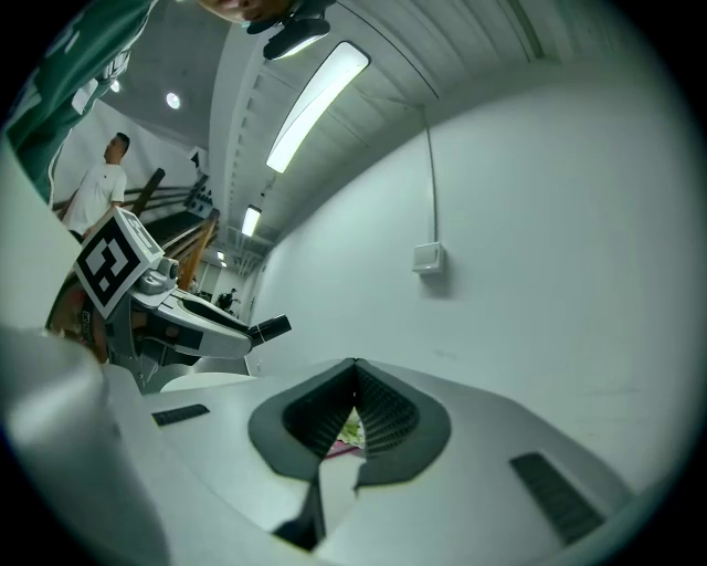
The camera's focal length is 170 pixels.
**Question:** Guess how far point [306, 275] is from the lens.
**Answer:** 4.1 ft

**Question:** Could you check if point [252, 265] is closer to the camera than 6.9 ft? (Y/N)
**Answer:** N

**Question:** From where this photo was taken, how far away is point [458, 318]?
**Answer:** 1.2 ft

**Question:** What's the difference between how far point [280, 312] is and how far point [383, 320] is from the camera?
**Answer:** 3.1 ft

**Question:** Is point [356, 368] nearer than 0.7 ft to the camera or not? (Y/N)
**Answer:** Y

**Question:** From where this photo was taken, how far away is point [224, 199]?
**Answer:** 6.7 ft

